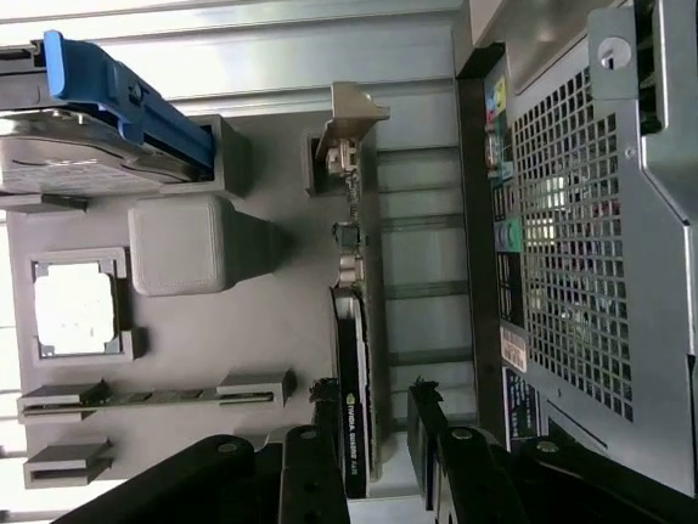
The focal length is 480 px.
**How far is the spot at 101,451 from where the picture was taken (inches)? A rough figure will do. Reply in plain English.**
Somewhere near 11in.

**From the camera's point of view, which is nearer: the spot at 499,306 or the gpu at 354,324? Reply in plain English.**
the gpu at 354,324

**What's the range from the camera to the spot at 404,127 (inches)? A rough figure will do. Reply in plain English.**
Estimated at 11in.

